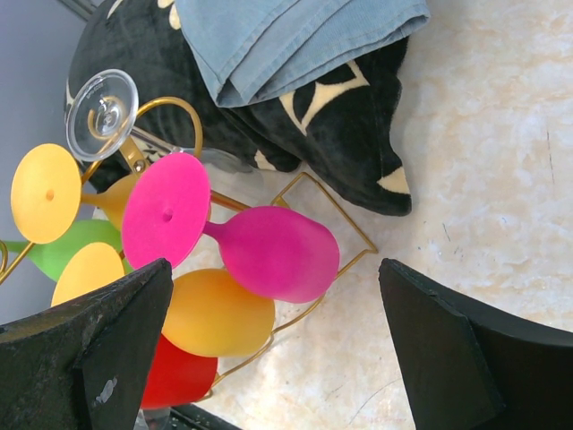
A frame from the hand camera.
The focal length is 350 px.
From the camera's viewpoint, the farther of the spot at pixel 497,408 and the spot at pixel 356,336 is the spot at pixel 356,336.
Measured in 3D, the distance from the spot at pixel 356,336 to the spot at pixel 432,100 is 13.6 inches.
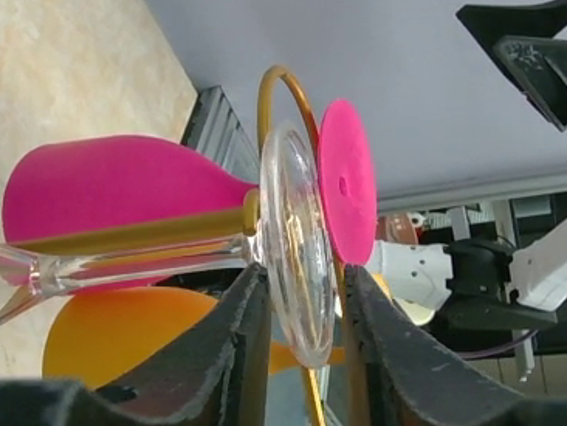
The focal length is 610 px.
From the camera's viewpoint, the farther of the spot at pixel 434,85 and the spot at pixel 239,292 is the spot at pixel 434,85.
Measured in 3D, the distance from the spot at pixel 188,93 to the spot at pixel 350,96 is 9.5 inches.
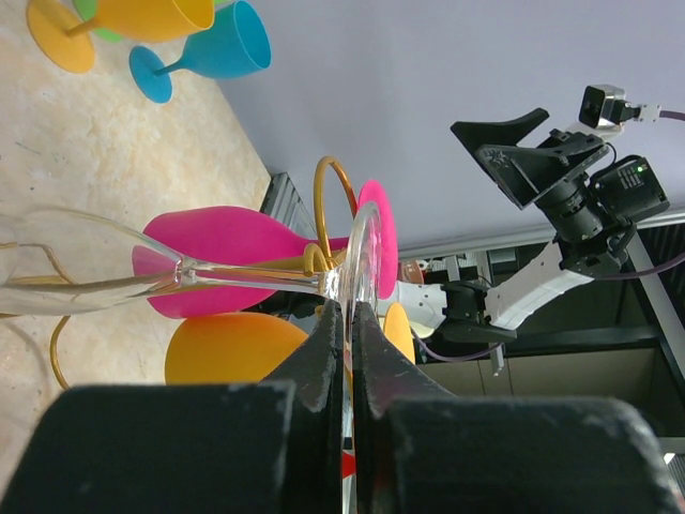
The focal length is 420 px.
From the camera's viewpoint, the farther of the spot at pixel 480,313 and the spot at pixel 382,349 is the spot at pixel 480,313.
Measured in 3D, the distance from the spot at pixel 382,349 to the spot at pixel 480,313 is 26.2 inches.
